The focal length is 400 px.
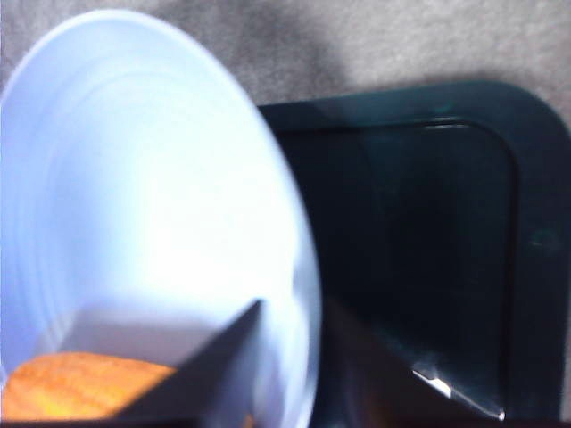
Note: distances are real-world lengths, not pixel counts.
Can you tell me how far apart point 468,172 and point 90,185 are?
0.553 ft

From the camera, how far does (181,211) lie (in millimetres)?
166

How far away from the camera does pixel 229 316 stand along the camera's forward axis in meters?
0.10

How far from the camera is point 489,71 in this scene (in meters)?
0.11

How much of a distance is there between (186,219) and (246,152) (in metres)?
0.04

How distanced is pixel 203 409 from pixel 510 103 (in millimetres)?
101

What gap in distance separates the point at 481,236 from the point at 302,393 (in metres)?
0.07

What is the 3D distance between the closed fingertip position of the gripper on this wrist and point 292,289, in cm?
1.2

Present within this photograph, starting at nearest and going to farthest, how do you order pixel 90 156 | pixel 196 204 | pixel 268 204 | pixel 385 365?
pixel 385 365 < pixel 268 204 < pixel 196 204 < pixel 90 156

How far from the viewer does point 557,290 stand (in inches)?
3.93

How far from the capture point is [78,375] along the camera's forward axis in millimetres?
155

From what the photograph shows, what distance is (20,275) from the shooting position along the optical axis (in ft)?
0.70

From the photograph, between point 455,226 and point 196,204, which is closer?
point 455,226

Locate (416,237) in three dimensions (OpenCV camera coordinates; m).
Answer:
(0.037, 0.007, 0.119)

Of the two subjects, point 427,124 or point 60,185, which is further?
point 60,185

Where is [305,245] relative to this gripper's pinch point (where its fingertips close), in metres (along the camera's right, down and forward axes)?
(0.003, -0.020, 0.000)

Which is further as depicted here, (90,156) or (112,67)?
(90,156)

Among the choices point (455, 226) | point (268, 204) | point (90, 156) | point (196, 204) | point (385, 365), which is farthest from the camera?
point (90, 156)

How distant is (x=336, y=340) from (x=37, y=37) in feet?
0.79

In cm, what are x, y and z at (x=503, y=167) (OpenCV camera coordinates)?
(5.5, -1.2, 10.5)

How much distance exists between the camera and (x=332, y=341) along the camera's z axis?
5.34 inches

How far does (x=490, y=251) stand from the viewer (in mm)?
109

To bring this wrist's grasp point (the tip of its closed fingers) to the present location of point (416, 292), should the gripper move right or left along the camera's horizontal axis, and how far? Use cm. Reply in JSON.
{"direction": "right", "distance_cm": 3.6}

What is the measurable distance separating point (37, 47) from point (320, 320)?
163 mm

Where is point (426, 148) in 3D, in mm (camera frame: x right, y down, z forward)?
(39, -19, 117)

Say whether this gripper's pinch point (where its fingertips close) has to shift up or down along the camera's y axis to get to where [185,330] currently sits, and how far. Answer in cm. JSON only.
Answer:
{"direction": "down", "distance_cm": 1.9}

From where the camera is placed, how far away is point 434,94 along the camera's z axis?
111mm
